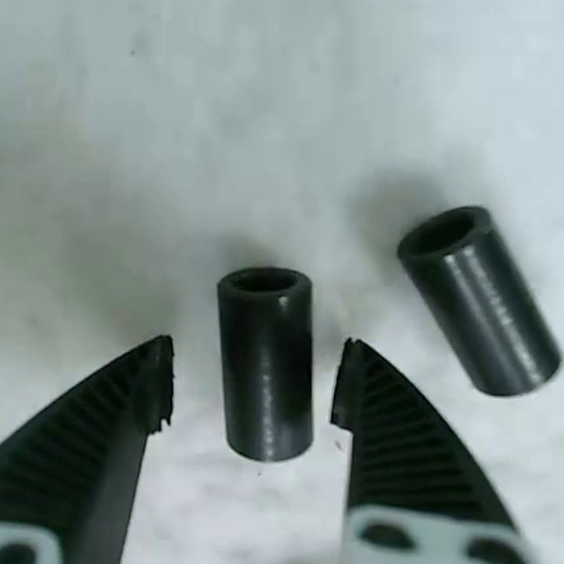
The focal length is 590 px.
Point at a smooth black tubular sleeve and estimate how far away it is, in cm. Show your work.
Position in the image: (455, 259)
Opposite edges: (435, 217), (526, 392)
Size in the image = √((526 − 435)² + (392 − 217)²) = 197 px
Physical size ≈ 3.5 cm
Distance = focal length × physical size / size in the image = 590 × 3.5 / 197 = 10.5 cm
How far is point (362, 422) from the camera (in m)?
0.100
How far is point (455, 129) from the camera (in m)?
0.111
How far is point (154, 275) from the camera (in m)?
0.115
